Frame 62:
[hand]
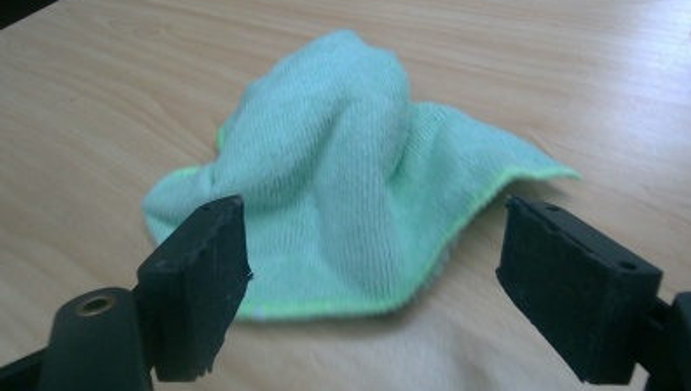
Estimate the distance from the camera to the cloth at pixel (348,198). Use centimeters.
14.9 cm
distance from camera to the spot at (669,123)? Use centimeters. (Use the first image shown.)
18.6 cm
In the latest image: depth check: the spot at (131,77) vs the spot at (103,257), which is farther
The spot at (131,77)
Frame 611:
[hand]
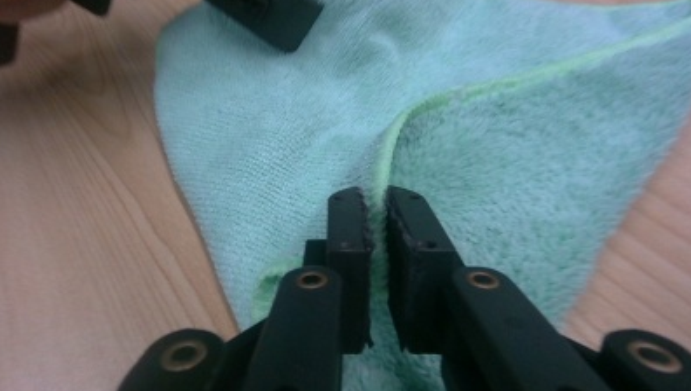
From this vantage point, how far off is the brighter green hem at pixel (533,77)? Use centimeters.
14.8 cm
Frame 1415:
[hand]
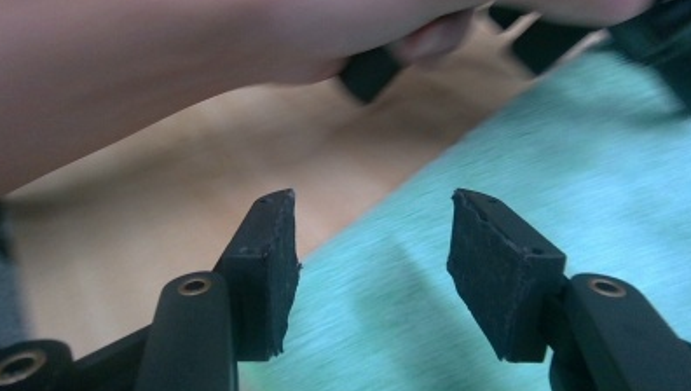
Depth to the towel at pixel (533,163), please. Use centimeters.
16.5 cm
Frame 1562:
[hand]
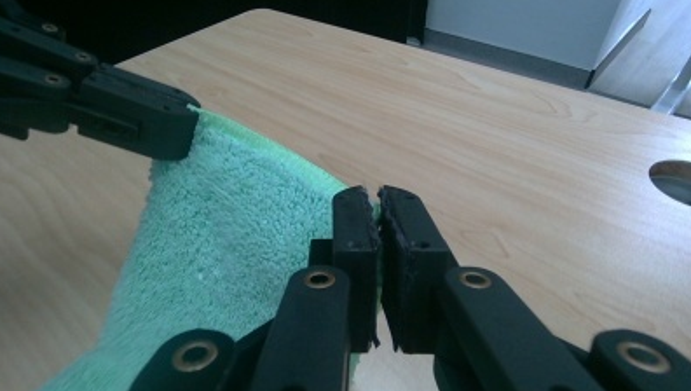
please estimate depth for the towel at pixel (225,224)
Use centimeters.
13.9 cm
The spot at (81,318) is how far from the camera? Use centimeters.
21.0 cm
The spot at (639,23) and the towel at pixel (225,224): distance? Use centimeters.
234.0 cm
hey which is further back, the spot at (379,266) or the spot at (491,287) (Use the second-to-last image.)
The spot at (379,266)
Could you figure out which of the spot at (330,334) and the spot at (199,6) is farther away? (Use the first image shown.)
The spot at (199,6)
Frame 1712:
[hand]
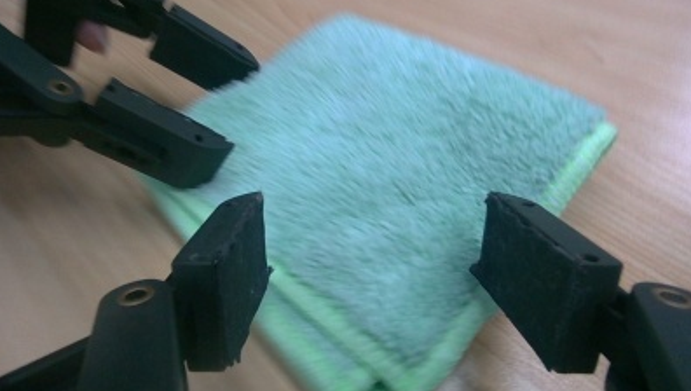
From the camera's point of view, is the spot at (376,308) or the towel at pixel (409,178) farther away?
The towel at pixel (409,178)
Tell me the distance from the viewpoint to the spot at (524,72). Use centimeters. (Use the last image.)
18.2 cm
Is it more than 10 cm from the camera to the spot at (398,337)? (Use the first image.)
Yes
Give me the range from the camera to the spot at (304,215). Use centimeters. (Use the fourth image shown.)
12.0 cm
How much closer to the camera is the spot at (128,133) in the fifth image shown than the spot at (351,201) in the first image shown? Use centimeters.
3.8 cm
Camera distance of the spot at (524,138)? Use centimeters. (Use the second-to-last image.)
30.3 cm
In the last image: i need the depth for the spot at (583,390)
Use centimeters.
9.9 cm
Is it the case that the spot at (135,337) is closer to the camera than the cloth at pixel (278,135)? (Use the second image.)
Yes
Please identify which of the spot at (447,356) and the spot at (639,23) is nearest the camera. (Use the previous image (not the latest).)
The spot at (447,356)
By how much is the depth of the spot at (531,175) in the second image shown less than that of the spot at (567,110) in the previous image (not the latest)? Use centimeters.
21.3 cm
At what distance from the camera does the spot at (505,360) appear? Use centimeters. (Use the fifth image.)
10.6 cm
